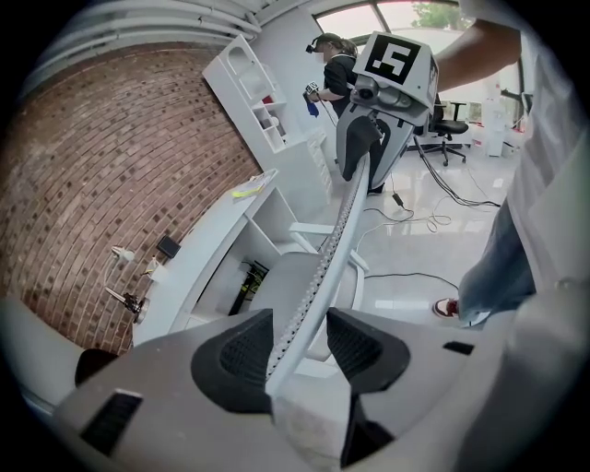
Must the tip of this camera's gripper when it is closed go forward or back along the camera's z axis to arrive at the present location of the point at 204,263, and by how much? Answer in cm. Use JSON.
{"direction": "forward", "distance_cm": 35.7}

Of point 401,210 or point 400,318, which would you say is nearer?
point 400,318

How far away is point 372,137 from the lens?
0.18 metres

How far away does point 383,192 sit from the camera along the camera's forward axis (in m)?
1.32

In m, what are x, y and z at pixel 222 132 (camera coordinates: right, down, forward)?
(-0.725, -1.026, 1.064)

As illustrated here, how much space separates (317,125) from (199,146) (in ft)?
5.31

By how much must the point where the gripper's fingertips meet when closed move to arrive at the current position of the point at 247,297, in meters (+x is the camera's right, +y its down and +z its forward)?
(-0.463, 0.495, 1.067)

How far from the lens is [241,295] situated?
3.813ft

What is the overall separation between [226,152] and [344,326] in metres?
1.54

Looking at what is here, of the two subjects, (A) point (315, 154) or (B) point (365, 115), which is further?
(A) point (315, 154)

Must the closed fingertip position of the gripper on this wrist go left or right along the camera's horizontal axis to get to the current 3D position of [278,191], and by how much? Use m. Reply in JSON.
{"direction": "left", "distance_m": 0.128}

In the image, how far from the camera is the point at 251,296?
3.794 ft

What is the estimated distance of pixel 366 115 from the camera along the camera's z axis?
140mm

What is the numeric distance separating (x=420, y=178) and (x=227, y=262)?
7.012ft

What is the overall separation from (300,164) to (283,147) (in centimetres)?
25.1

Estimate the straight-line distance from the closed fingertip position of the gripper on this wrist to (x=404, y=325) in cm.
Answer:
7.3

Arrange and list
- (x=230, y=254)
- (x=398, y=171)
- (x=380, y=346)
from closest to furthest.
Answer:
1. (x=380, y=346)
2. (x=230, y=254)
3. (x=398, y=171)

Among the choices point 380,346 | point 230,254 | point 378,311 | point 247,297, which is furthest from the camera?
point 247,297

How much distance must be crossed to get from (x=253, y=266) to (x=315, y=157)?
1252 millimetres

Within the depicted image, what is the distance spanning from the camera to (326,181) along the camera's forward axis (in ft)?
5.08

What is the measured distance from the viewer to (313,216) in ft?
5.15

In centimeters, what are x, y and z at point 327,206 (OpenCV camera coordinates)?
(35.4, -35.7, 157.5)

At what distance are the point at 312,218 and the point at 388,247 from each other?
0.85m

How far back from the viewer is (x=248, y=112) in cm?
98.5

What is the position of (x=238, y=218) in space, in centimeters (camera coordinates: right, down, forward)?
(-26.2, -8.7, 58.7)

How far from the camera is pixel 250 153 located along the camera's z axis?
1383 mm

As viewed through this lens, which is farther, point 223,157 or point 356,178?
point 223,157
